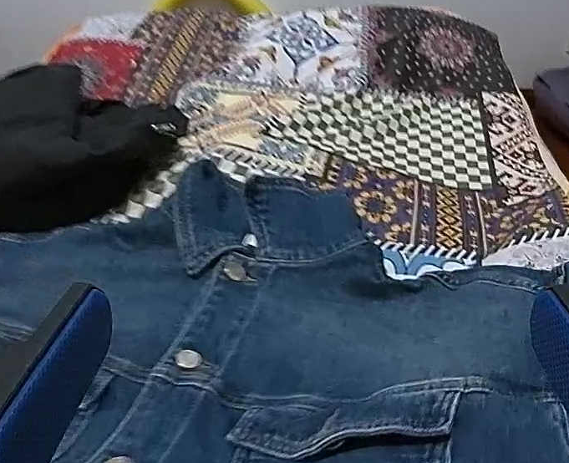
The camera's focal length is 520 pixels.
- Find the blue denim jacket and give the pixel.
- column 317, row 399
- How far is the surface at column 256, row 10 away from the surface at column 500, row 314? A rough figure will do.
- 1.35 metres or so.
